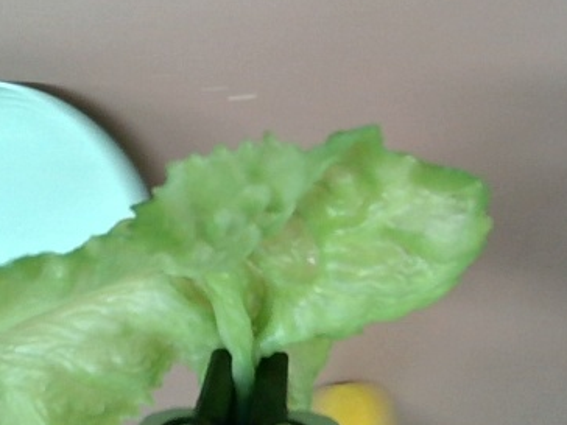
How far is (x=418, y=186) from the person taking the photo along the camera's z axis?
0.530 feet

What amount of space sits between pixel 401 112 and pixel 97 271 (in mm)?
235

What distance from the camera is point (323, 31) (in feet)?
1.126

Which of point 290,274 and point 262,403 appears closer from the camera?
point 262,403

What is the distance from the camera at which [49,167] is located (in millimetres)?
400

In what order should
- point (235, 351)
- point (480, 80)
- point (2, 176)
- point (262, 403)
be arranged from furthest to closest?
point (2, 176), point (480, 80), point (235, 351), point (262, 403)

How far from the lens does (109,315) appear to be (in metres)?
0.164

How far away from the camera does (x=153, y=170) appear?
0.394 metres

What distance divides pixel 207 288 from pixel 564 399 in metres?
0.335

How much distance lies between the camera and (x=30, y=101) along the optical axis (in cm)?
37.7

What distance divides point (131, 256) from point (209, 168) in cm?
3.3

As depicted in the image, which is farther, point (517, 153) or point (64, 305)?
point (517, 153)

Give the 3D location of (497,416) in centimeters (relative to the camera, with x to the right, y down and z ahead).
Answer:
(14.7, 13.9, 41.9)

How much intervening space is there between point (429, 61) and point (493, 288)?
15.0cm

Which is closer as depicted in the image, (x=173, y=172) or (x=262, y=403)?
(x=262, y=403)

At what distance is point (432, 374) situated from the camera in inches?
16.38

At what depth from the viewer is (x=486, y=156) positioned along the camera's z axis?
35.4 cm

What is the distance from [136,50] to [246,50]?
0.070 m

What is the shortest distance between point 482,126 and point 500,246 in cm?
7.8

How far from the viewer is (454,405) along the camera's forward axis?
1.385 ft

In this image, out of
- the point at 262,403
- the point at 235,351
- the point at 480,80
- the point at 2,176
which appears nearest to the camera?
the point at 262,403

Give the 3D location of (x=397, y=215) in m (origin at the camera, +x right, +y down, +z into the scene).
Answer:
(0.031, 0.001, 0.162)

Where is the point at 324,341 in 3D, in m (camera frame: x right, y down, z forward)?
(0.012, 0.039, 0.185)
